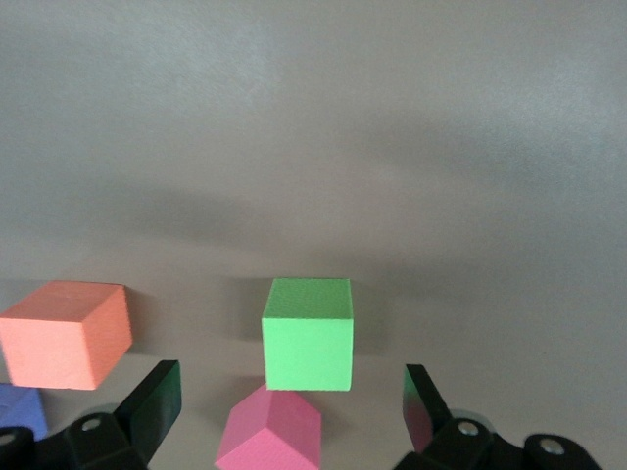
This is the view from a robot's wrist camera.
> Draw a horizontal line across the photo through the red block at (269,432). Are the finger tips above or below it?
The finger tips appear above the red block at (269,432) in the photo.
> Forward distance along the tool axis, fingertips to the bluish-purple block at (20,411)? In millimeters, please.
169 millimeters ahead.
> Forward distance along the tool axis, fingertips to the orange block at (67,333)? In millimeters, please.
99 millimeters ahead.
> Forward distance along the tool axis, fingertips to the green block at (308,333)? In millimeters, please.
87 millimeters ahead.
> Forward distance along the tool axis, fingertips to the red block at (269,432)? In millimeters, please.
117 millimeters ahead.
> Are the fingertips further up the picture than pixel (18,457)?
Yes.
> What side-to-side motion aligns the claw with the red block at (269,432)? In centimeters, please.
Maybe 2.6 centimeters to the left.
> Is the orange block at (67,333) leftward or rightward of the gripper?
Left, no doubt.
